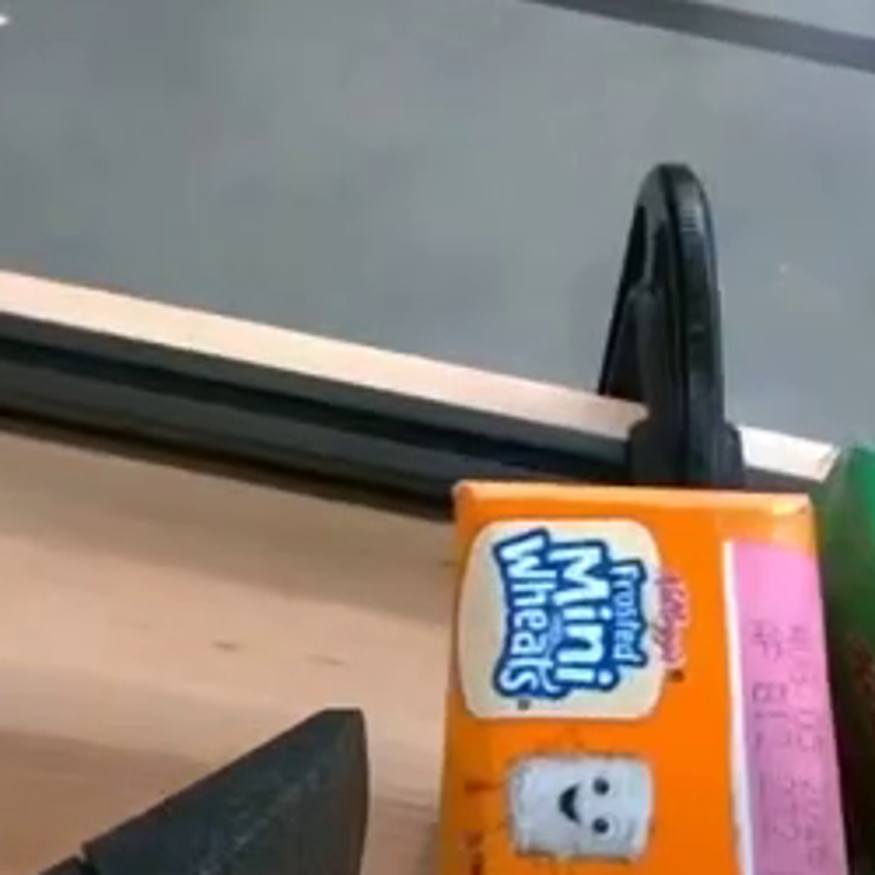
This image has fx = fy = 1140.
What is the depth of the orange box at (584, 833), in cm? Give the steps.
Real size ≈ 3.9 cm
Opposite edges: (442, 833), (841, 833)
Size in the image = 841 − 442 = 399 px
Depth = focal length × real size / size in the image = 1140 × 3.9 / 399 = 11.1 cm
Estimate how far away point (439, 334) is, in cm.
125.3
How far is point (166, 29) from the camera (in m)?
1.45
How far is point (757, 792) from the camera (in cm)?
11.0
